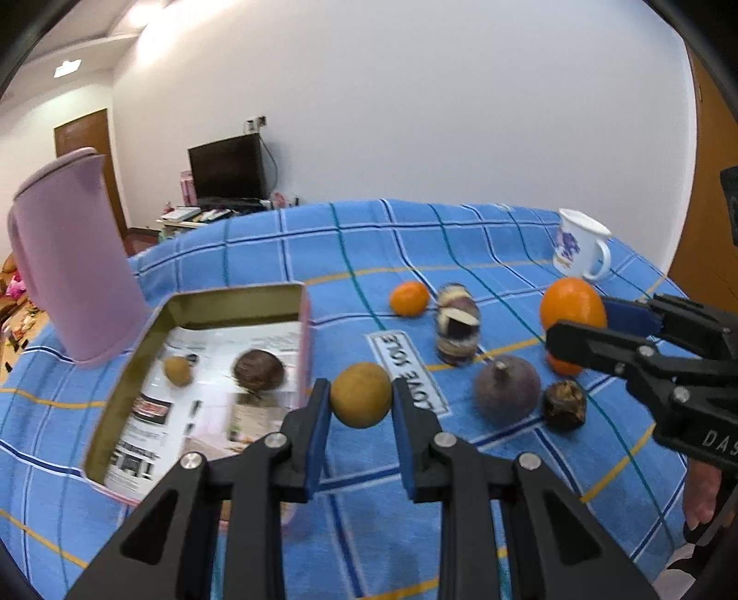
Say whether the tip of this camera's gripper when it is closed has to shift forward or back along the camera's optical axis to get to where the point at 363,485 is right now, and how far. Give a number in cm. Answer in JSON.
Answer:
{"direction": "forward", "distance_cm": 2.1}

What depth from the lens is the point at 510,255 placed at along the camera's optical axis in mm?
408

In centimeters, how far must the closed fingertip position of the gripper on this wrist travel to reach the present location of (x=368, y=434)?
6.9

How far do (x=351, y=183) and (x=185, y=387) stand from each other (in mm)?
1461

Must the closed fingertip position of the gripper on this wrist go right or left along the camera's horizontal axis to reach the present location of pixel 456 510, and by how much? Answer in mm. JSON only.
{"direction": "right", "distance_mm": 22}

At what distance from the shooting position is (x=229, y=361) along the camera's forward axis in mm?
230

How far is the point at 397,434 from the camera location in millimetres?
98

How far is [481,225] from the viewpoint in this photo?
15.96 inches

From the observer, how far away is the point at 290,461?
0.072 metres

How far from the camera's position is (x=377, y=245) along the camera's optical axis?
1.226ft

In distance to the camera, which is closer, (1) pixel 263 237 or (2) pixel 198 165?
(1) pixel 263 237

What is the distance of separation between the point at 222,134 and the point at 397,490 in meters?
2.243

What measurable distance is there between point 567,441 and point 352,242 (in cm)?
33.4

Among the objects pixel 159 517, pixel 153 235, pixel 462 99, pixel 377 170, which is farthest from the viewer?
pixel 153 235

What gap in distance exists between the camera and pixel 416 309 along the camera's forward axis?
0.910 feet

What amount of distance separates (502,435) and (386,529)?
0.105 meters

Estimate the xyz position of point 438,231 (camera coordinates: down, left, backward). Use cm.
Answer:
(-12.6, -11.5, -39.6)

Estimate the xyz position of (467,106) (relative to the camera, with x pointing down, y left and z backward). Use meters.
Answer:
(-0.950, -0.478, -0.954)

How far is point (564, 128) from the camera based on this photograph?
791mm

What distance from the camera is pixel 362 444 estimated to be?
0.575 feet

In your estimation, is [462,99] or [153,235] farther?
[153,235]

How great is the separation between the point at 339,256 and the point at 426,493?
32.1cm

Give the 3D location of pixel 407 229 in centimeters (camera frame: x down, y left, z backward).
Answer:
(-12.4, -6.6, -38.9)

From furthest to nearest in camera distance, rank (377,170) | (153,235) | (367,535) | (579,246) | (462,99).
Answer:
(153,235) > (377,170) > (462,99) > (579,246) > (367,535)

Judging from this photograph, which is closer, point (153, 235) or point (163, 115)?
point (163, 115)

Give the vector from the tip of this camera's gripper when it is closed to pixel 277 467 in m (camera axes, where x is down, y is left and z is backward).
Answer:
(0.008, 0.024, 0.061)

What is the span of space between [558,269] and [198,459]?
0.508 meters
